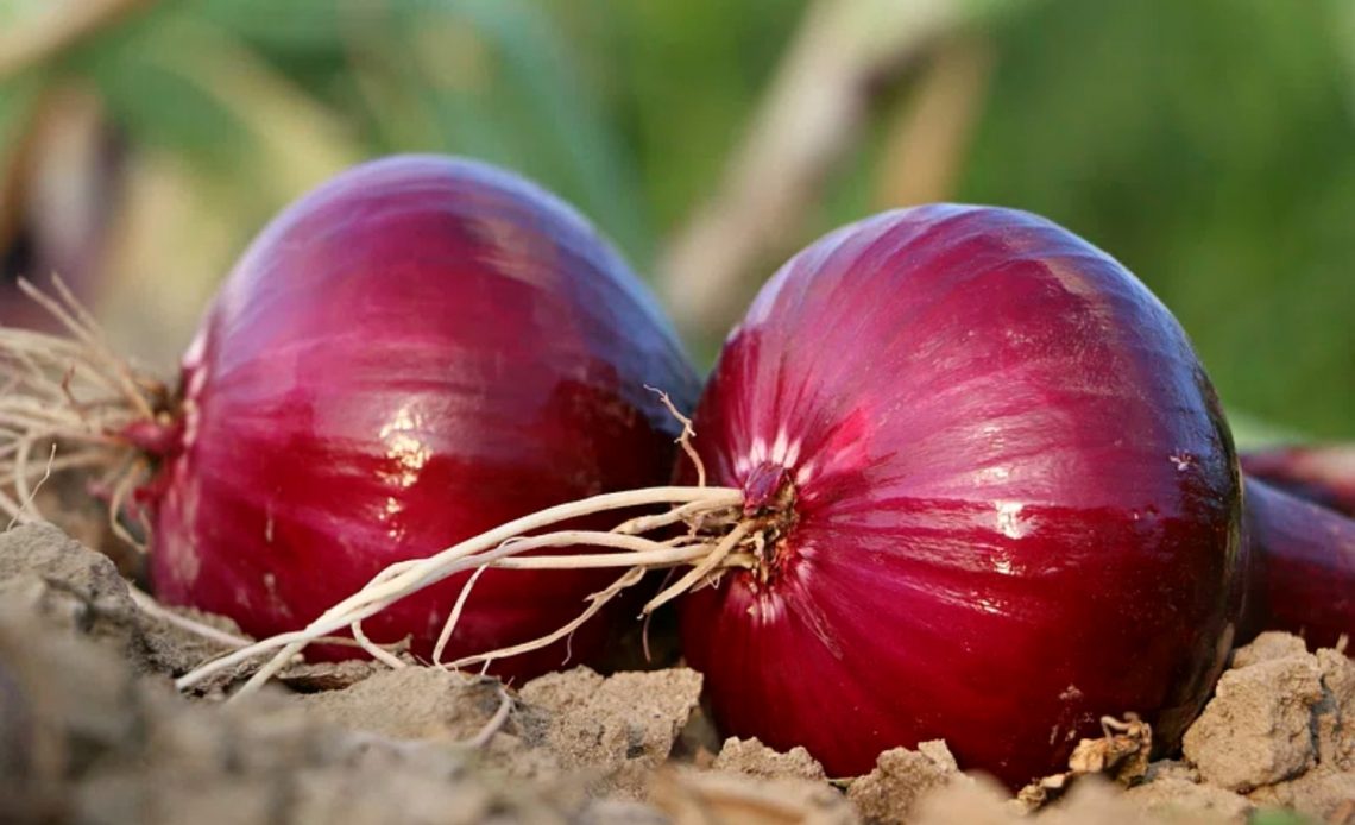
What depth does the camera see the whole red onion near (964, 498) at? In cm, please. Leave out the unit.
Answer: 27.3
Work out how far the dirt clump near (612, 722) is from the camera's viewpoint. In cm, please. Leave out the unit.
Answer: 28.8
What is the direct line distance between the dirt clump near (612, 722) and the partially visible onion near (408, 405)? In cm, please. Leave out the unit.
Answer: 5.4
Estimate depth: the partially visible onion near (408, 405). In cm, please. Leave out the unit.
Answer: 30.6
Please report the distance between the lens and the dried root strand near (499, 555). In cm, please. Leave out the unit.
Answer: 28.7
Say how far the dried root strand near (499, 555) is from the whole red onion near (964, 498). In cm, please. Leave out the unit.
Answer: 6.1
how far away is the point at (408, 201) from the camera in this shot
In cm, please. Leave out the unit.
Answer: 32.7
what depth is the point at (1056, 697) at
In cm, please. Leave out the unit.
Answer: 27.3
